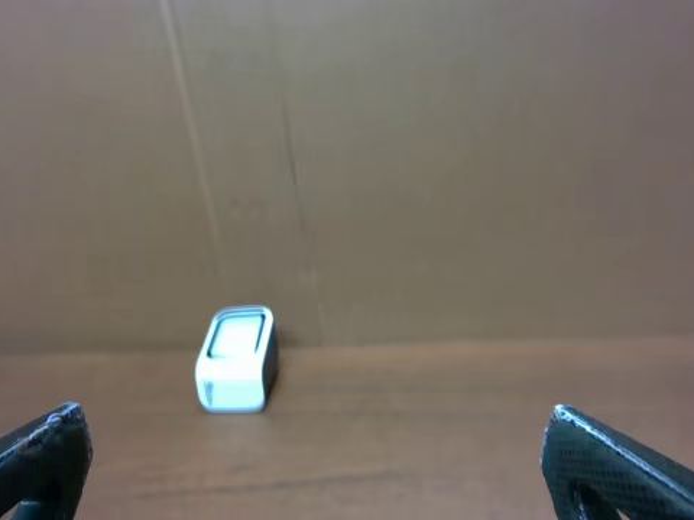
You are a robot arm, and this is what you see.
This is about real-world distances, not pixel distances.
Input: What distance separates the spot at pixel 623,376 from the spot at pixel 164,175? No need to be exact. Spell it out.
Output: twenty-six inches
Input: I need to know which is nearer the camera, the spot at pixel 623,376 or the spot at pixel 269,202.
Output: the spot at pixel 623,376
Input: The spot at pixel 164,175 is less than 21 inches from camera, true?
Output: no
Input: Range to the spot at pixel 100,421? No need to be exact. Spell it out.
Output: twenty-four inches
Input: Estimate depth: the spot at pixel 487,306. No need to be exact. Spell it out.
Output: twenty-seven inches
